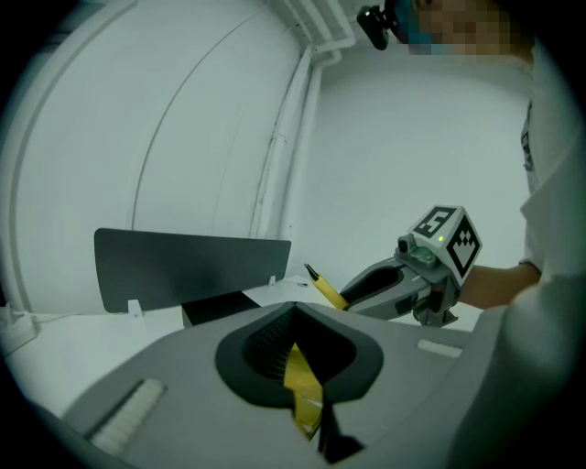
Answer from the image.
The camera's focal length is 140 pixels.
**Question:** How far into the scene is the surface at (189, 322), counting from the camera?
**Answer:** 0.242 meters

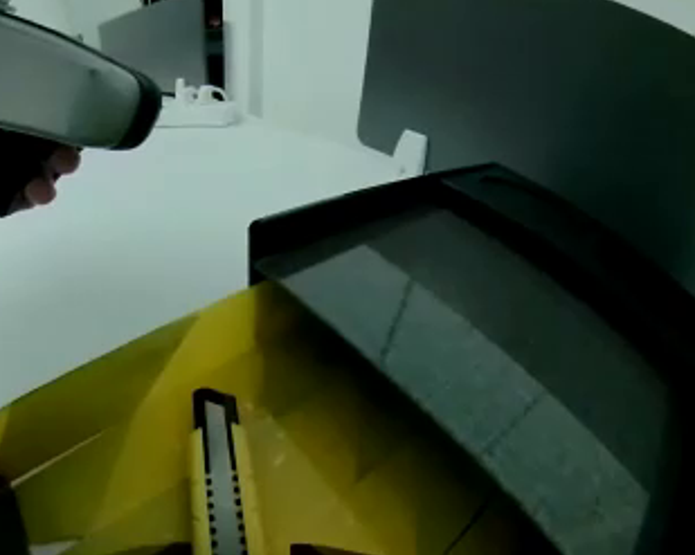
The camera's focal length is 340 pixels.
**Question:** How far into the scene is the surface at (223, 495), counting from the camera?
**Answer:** 0.107 meters

